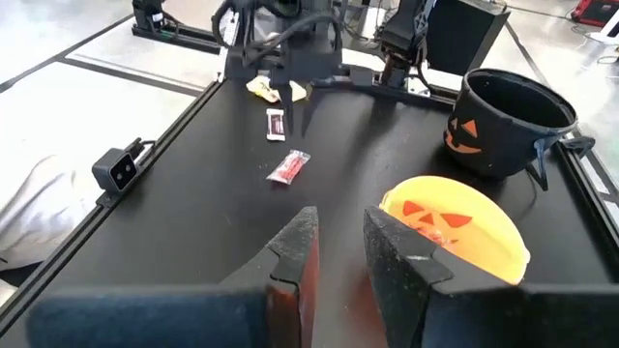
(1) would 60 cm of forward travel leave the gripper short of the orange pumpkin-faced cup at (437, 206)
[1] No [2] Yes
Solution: [1] No
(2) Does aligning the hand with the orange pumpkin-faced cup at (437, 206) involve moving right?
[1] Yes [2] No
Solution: [1] Yes
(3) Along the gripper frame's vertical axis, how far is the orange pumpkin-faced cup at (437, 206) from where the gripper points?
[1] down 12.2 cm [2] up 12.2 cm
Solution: [1] down 12.2 cm
